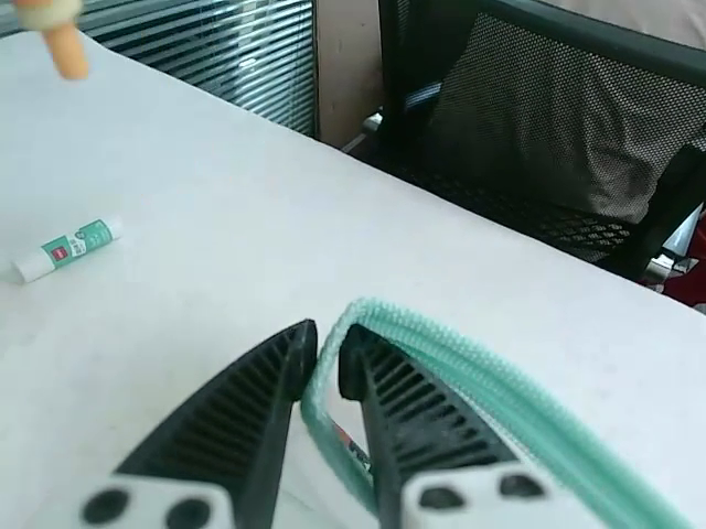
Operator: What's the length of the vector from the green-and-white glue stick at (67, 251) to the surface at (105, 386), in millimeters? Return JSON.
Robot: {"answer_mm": 113}
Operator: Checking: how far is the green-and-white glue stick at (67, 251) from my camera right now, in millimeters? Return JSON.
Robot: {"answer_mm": 356}
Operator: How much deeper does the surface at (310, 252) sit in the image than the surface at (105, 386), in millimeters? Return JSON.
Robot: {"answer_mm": 95}
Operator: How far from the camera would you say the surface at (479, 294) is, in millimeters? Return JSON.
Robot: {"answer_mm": 399}
